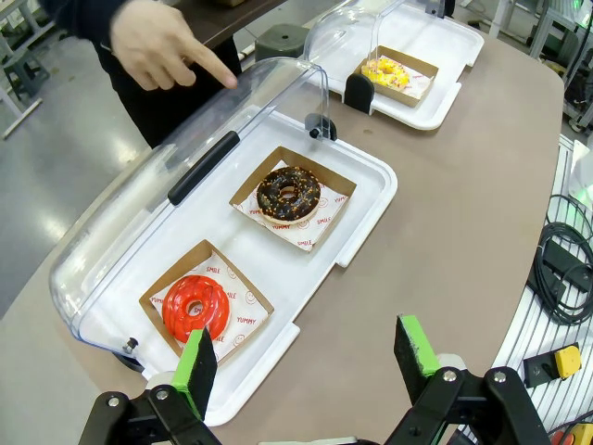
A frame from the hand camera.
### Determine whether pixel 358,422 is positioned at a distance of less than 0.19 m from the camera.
No.

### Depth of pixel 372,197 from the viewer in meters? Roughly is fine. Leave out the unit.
0.50

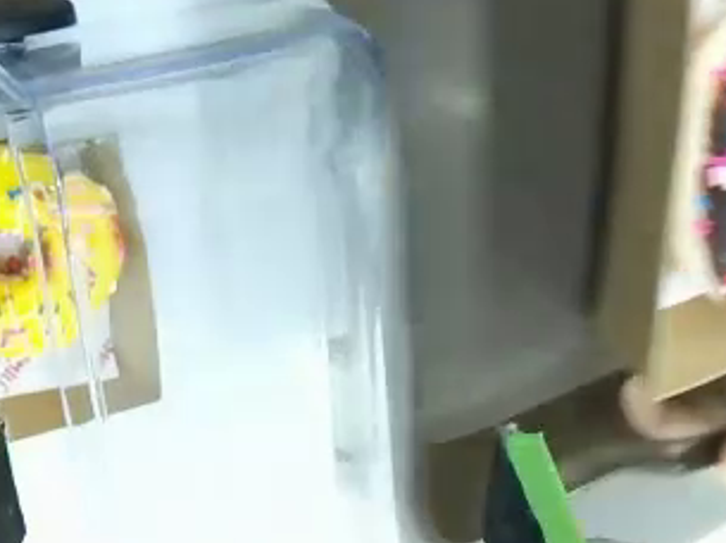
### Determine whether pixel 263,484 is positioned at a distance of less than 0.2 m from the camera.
No.

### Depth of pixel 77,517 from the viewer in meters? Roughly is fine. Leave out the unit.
0.41

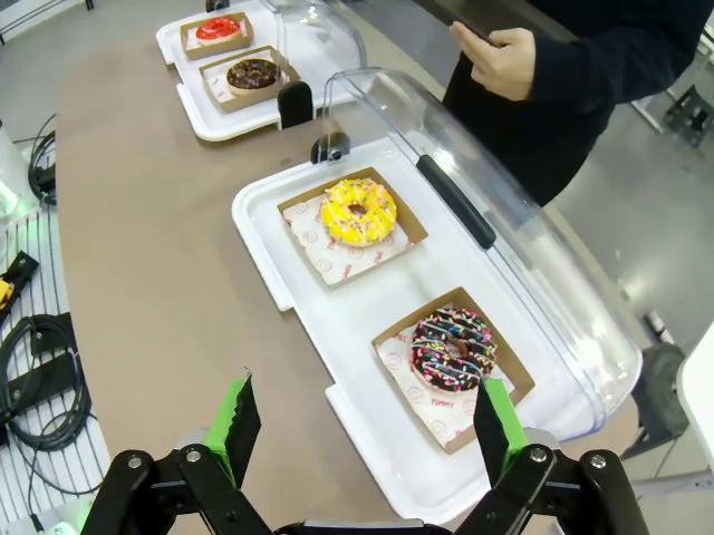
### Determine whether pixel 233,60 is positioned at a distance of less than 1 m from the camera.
Yes.

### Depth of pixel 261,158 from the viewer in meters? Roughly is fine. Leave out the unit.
0.56

